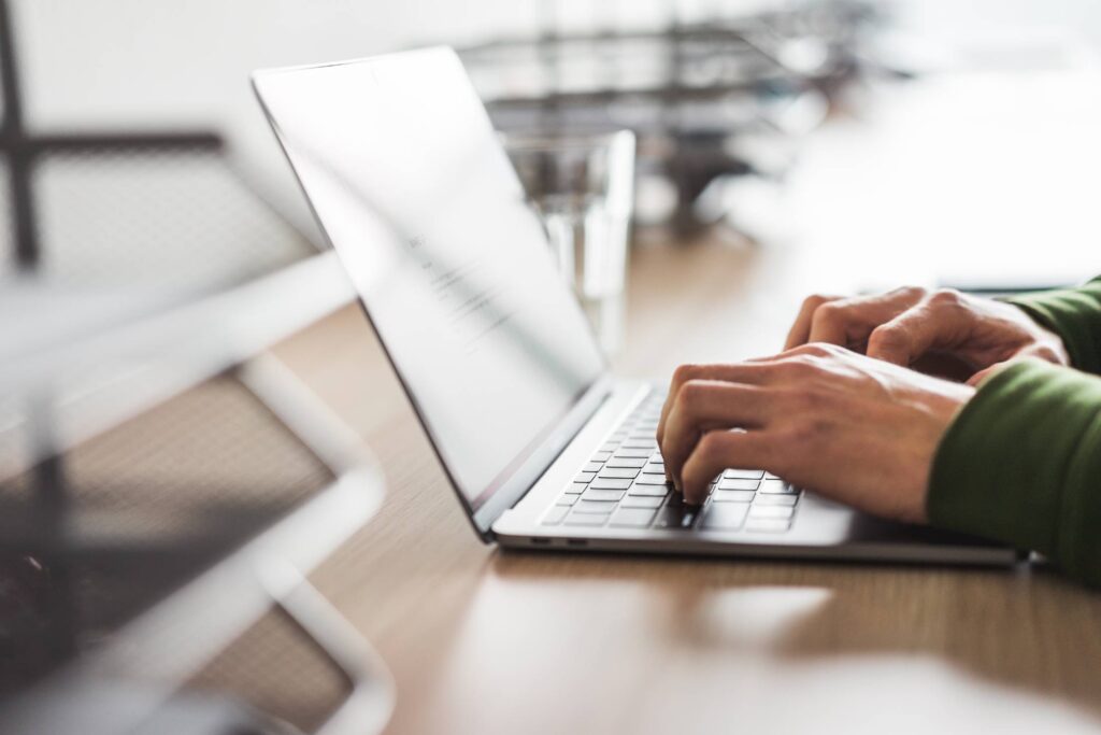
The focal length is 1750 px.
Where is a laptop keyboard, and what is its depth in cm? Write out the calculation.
Position in the image: (654, 500)
Endpoints: (575, 478), (797, 505)
Apparent span = √((797 − 575)² + (505 − 478)²) = 224 px
Physical span ≈ 9.0 cm
Depth = focal length × physical span / apparent span = 1750 × 9.0 / 224 = 70.3 cm
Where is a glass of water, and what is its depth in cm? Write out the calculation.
Position in the image: (585, 214)
Endpoints: (562, 135), (617, 349)
Apparent span = √((617 − 562)² + (349 − 135)²) = 221 px
Physical span ≈ 12.8 cm
Depth = focal length × physical span / apparent span = 1750 × 12.8 / 221 = 101.4 cm
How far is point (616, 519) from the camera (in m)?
0.686
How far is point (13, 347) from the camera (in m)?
0.772
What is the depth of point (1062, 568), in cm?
63.6
